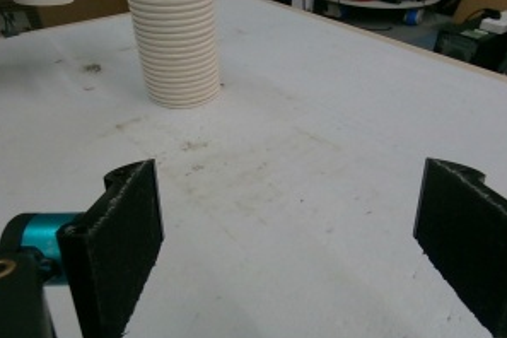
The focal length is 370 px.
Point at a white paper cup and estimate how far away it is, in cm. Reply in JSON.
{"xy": [173, 21], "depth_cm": 29.9}
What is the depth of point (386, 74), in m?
0.41
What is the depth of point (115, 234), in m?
0.08
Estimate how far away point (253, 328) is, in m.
0.18
